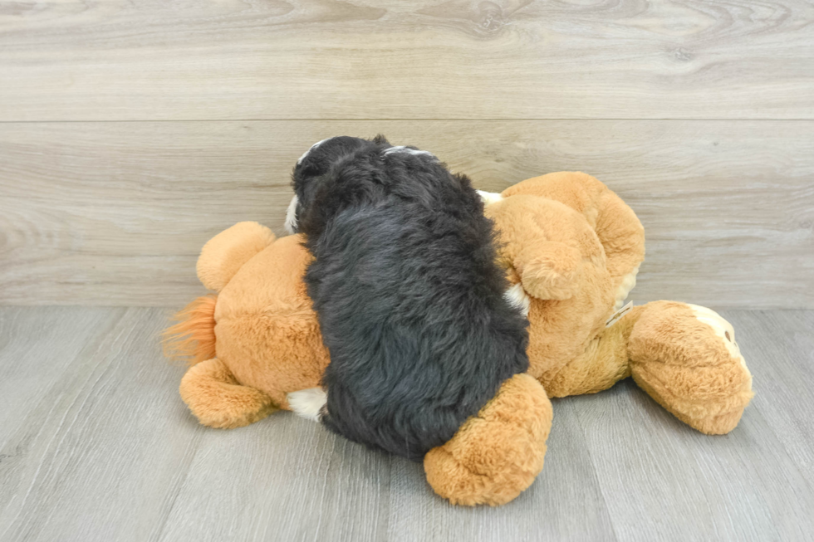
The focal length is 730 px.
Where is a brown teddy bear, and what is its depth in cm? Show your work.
Position in the image: (556, 297)
Opposite edges: (169, 334), (730, 330)
Apparent size = sqrt((730 - 169)^2 + (334 - 330)^2) = 561 px
Physical size ≈ 45.0 cm
Depth = focal length * physical size / apparent size = 730 * 45.0 / 561 = 58.6 cm
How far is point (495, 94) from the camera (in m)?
0.655
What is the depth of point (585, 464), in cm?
57.2
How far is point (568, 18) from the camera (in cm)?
62.6
